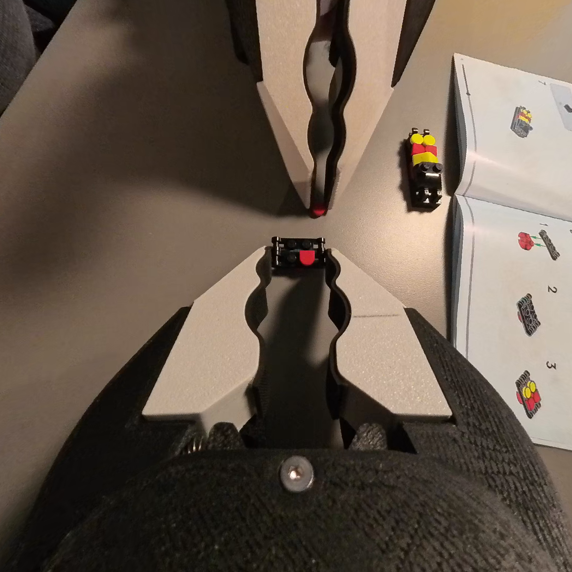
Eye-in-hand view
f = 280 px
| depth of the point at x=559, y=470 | 14 cm. |
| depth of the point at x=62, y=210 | 15 cm. |
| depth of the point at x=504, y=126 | 18 cm. |
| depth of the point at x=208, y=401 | 7 cm. |
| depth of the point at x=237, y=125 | 18 cm. |
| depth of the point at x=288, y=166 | 15 cm. |
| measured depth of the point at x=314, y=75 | 19 cm. |
